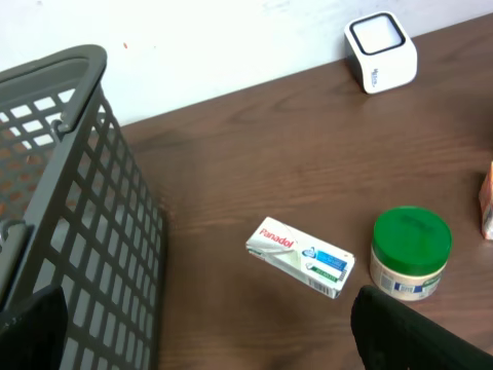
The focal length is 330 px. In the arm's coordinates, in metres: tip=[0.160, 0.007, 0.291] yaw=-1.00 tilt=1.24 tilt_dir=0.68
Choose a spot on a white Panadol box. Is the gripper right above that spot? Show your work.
White Panadol box: pixel (304, 256)
Going straight down, the gripper lands: below the image
Gap right in the image ≈ 0.032 m
Gap up in the image ≈ 0.168 m
Image right, in the arm's axes = (cos(yaw), sin(yaw)) = (cos(-1.00), sin(-1.00)) = (0.540, -0.841)
Image up, in the arm's axes = (-sin(yaw), cos(yaw)) = (0.841, 0.540)
Move = gap right × image right + gap up × image up = 0.032 × (0.540, -0.841) + 0.168 × (0.841, 0.540) = (0.159, 0.064) m
New position = tip + move = (0.160, 0.007) + (0.159, 0.064) = (0.319, 0.071) m
Distance to move = √(0.159² + 0.064²) = 0.171 m
Lined up (within 0.02 m)? 0.171 ≥ 0.02, so no
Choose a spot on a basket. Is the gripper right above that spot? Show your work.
Basket: pixel (46, 173)
Going straight down, the gripper lands: below the image
Gap right in the image ≈ -0.127 m
Gap up in the image ≈ 0.121 m
Image right, in the arm's axes = (cos(yaw), sin(yaw)) = (cos(-1.00), sin(-1.00)) = (0.540, -0.841)
Image up, in the arm's axes = (-sin(yaw), cos(yaw)) = (0.841, 0.540)
Move = gap right × image right + gap up × image up = -0.127 × (0.540, -0.841) + 0.121 × (0.841, 0.540) = (0.033, 0.172) m
New position = tip + move = (0.160, 0.007) + (0.033, 0.172) = (0.193, 0.179) m
Distance to move = √(0.033² + 0.172²) = 0.175 m
Lined up (within 0.02 m)? 0.175 ≥ 0.02, so no
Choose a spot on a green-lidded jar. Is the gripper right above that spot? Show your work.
Green-lidded jar: pixel (411, 242)
Going straight down, the gripper lands: below the image
Gap right in the image ≈ 0.129 m
Gap up in the image ≈ 0.135 m
Image right, in the arm's axes = (cos(yaw), sin(yaw)) = (cos(-1.00), sin(-1.00)) = (0.540, -0.841)
Image up, in the arm's axes = (-sin(yaw), cos(yaw)) = (0.841, 0.540)
Move = gap right × image right + gap up × image up = 0.129 × (0.540, -0.841) + 0.135 × (0.841, 0.540) = (0.183, -0.036) m
New position = tip + move = (0.160, 0.007) + (0.183, -0.036) = (0.343, -0.029) m
Distance to move = √(0.183² + (-0.036)²) = 0.187 m
Lined up (within 0.02 m)? 0.187 ≥ 0.02, so no
